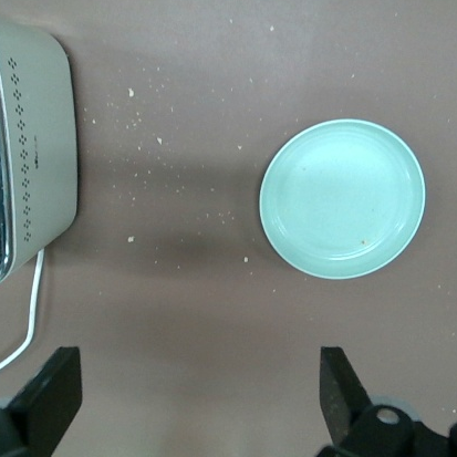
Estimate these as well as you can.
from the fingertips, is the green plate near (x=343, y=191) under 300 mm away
No
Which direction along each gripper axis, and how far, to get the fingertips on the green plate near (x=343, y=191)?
Right by 153 mm; up by 35 mm; forward by 373 mm
